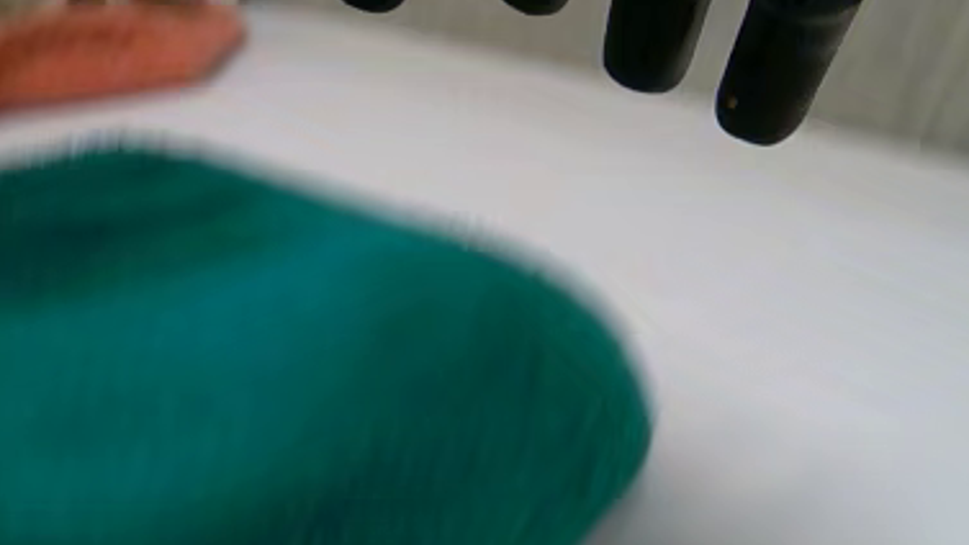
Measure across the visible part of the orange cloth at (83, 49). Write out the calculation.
Actual size ≈ 4.8 cm
Endpoints: (76, 3), (92, 100)
Apparent size = √((92 − 76)² + (100 − 3)²) = 98 px
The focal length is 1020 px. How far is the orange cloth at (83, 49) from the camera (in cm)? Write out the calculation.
Distance = focal length × actual size ÷ apparent size = 1020 × 4.8 ÷ 98 = 50.0 cm
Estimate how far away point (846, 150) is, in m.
0.549
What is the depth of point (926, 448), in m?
0.261
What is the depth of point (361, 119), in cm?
51.8
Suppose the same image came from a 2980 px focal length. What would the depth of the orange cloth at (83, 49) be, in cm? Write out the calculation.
Distance = focal length × actual size ÷ apparent size = 2980 × 4.8 ÷ 98 = 146.0 cm
